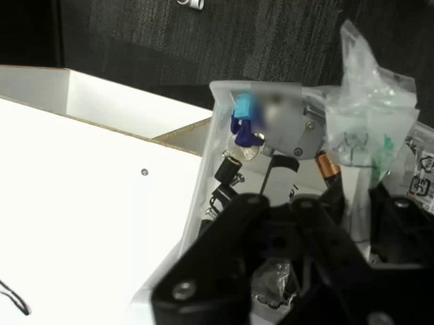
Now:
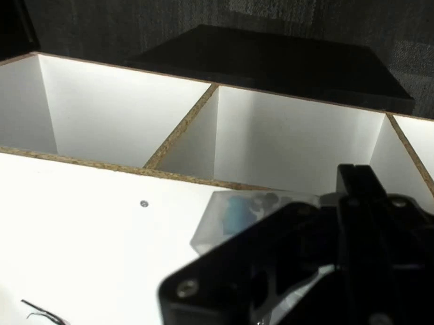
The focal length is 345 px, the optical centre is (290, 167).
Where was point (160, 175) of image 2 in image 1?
[166, 145]
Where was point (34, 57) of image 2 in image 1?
[66, 71]
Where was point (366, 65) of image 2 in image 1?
hidden
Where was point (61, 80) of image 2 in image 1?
[84, 94]
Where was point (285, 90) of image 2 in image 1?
hidden
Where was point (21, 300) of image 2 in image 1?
out of view
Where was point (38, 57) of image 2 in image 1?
[70, 72]
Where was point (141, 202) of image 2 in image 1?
[142, 170]
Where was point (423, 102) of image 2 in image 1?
hidden
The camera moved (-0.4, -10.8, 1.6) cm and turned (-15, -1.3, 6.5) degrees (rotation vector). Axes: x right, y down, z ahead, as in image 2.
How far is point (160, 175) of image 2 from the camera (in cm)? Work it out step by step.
Match in image 1: (166, 145)
Lens distortion: small
Without the rotation = (166, 145) rotated by (15, 1.3, -6.5) degrees = (162, 66)
Parallax in y = 66 − 175 = -109 px
Pixels from centre = 66 − 167 = -101 px
Depth = (focal length × move down − pixels from centre × move ahead) / parallax = (345 × (-10.8) − (-101) × 1.6) / (-109) = (-3726 − (-161.6)) / (-109) = -3564.4 / (-109) = 32.7 cm
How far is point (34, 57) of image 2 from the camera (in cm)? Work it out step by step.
Match in image 1: (66, 71)
Lens distortion: small
Without the rotation = (66, 71) rotated by (15, 1.3, -6.5) degrees = (39, -4)
Parallax in y = -4 − 57 = -61 px
Pixels from centre = -4 − 167 = -171 px
Depth = (focal length × move down − pixels from centre × move ahead) / parallax = (345 × (-10.8) − (-171) × 1.6) / (-61) = (-3726 − (-273.6)) / (-61) = -3452.4 / (-61) = 56.6 cm
